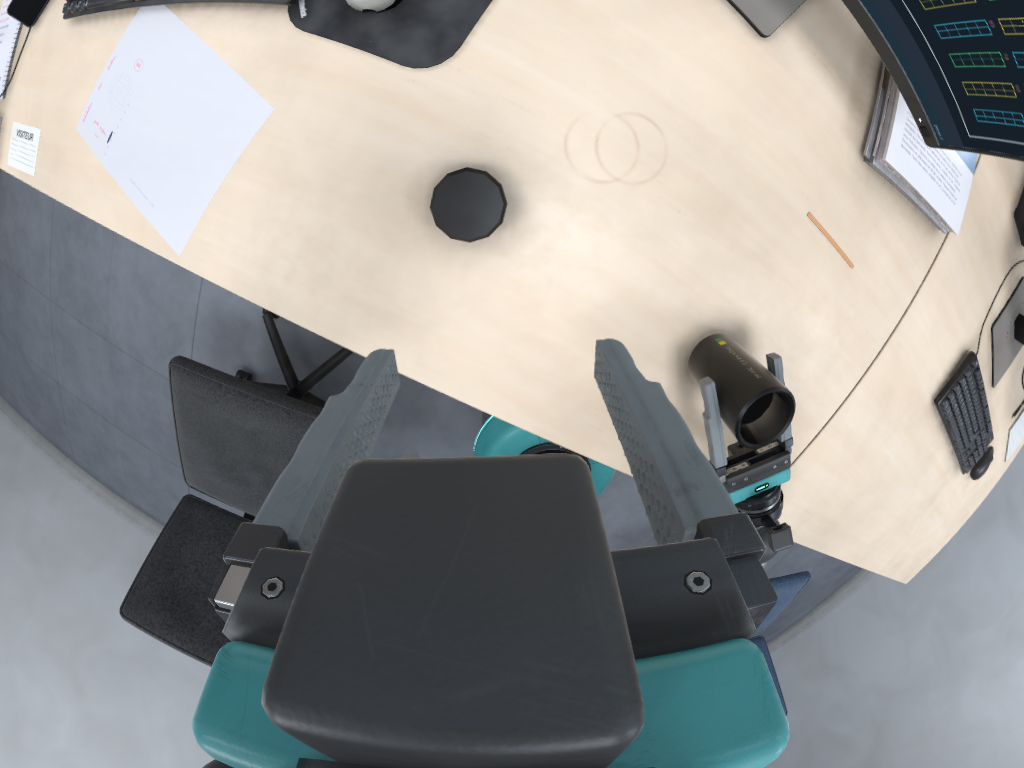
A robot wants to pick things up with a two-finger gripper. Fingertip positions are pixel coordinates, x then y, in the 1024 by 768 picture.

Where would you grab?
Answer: [[436, 170], [503, 236]]

